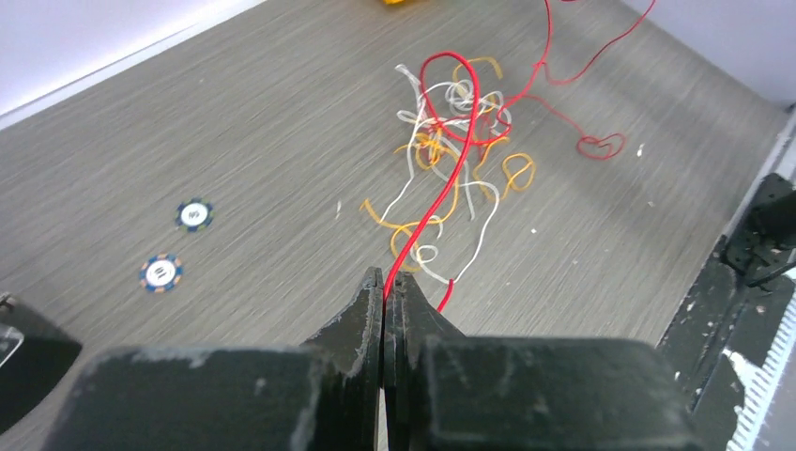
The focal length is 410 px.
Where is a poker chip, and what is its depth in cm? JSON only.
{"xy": [161, 270], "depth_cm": 41.7}
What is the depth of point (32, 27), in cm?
44.4
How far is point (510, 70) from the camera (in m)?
0.618
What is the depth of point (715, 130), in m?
0.633
